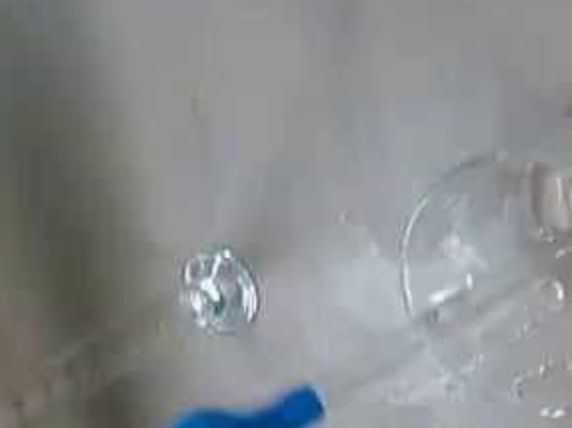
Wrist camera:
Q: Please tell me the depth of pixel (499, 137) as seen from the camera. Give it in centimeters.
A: 36.1 cm
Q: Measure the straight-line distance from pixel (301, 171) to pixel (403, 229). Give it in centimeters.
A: 6.9 cm
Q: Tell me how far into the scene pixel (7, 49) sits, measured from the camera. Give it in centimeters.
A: 56.5 cm
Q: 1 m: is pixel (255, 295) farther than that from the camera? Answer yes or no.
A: No
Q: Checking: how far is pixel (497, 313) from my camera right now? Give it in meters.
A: 0.386 m
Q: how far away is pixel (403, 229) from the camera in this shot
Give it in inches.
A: 16.1 in
